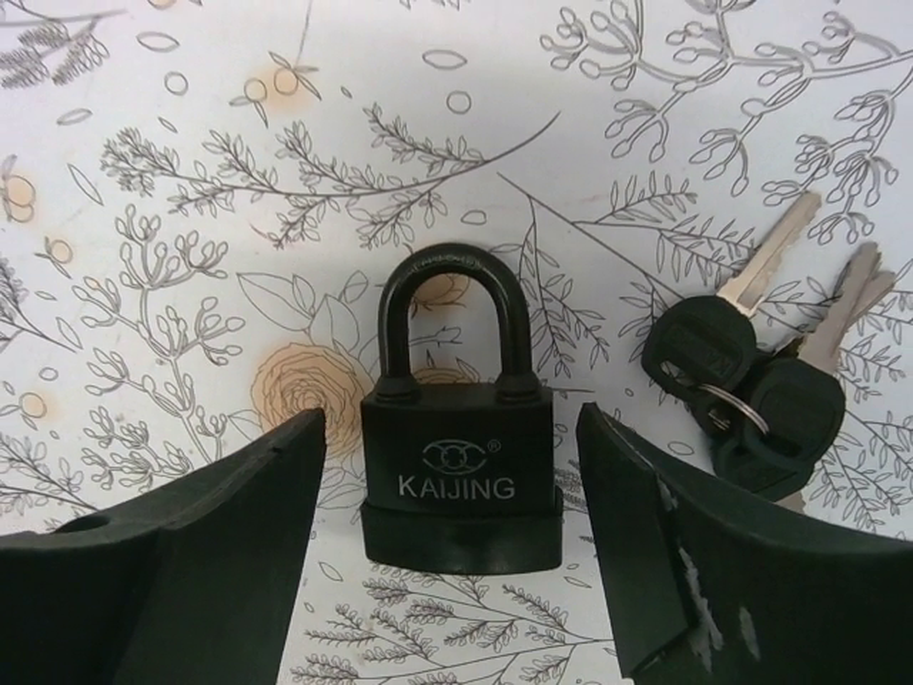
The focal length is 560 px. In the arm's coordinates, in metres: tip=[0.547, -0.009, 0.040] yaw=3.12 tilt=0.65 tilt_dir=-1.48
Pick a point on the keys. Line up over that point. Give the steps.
Keys: at (746, 390)
Where the gripper would land: (451, 420)
Offset right in the image ≈ 0.079 m
Offset up in the image ≈ 0.008 m
Image right, in the arm's axes = (cos(yaw), sin(yaw)) = (cos(3.12), sin(3.12)) = (-1.000, 0.022)
Image up, in the arm's axes = (-sin(yaw), cos(yaw)) = (-0.022, -1.000)
Move = offset right · image right + offset up · image up = 0.079 · (-1.000, 0.022) + 0.008 · (-0.022, -1.000) = (-0.079, -0.006) m
New position = tip + move = (0.547, -0.009) + (-0.079, -0.006) = (0.468, -0.015) m
Distance to move = √((-0.079)² + (-0.006)²) = 0.079 m
Lined up before moving (within 0.02 m)? 0.079 ≥ 0.02, so no
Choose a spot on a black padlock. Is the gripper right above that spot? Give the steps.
Black padlock: at (457, 478)
Where the gripper would land: (451, 420)
Offset right in the image ≈ 0.002 m
Offset up in the image ≈ -0.015 m
Image right, in the arm's axes = (cos(yaw), sin(yaw)) = (cos(3.12), sin(3.12)) = (-1.000, 0.022)
Image up, in the arm's axes = (-sin(yaw), cos(yaw)) = (-0.022, -1.000)
Move = offset right · image right + offset up · image up = 0.002 · (-1.000, 0.022) + (-0.015) · (-0.022, -1.000) = (-0.002, 0.015) m
New position = tip + move = (0.547, -0.009) + (-0.002, 0.015) = (0.545, 0.006) m
Distance to move = √((-0.002)² + 0.015²) = 0.015 m
Lined up (within 0.02 m)? 0.015 < 0.02, so yes
